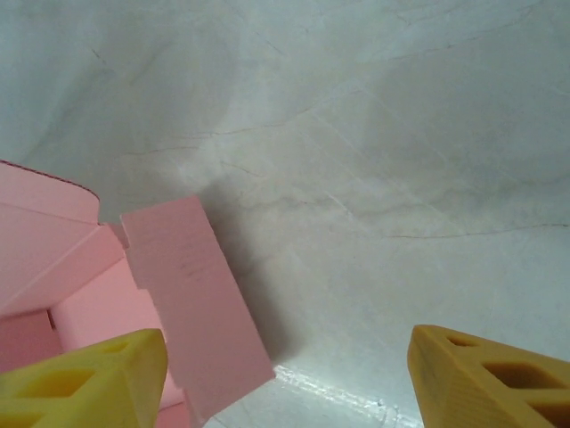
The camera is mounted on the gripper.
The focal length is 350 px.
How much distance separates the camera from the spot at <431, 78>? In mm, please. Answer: 140 millimetres
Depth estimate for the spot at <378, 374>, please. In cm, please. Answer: 15.5 centimetres
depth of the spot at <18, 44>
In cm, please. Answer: 28.1 centimetres
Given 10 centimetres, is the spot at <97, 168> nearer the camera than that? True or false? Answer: false
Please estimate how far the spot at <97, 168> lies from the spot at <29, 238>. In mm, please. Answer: 87 millimetres
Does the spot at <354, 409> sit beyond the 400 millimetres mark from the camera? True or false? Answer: false
